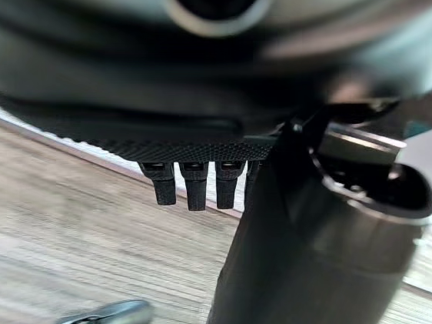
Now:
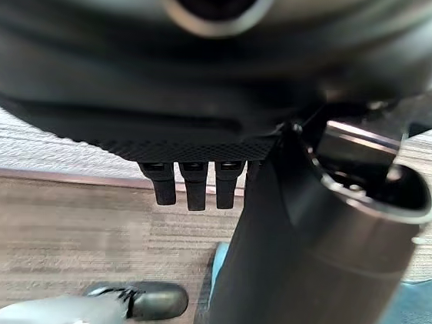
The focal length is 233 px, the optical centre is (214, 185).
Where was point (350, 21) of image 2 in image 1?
on the gripper
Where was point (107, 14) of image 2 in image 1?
on the gripper
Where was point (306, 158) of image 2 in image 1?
on the gripper
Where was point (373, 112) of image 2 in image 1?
on the gripper
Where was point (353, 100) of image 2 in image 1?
on the gripper
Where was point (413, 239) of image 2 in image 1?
on the gripper
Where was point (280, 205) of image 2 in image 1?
on the gripper
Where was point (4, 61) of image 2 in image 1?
on the gripper
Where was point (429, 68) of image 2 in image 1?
on the gripper
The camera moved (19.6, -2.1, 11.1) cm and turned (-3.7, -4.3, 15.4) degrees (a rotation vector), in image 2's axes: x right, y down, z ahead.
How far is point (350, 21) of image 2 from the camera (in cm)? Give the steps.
Same point in image 1: it moves with the camera, so can't triangulate
Depth ≈ 4.0 cm
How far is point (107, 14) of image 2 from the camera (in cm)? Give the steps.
Same point in image 1: it moves with the camera, so can't triangulate
Depth ≈ 3.9 cm
